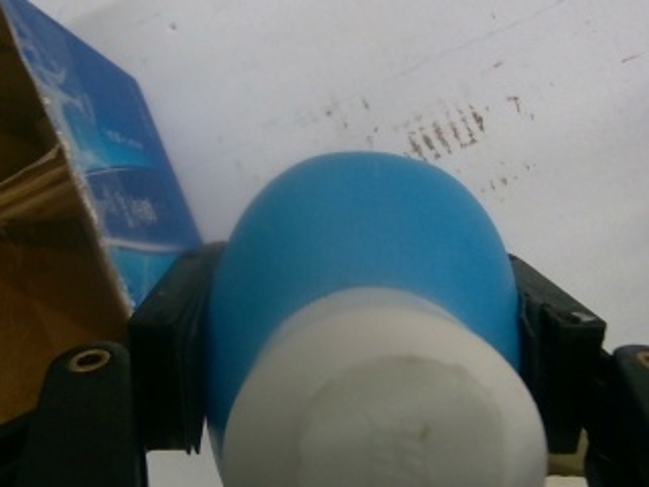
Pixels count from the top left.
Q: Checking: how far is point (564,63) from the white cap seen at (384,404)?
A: 406 mm.
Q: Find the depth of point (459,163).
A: 377 mm.
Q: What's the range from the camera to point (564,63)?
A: 372 mm.
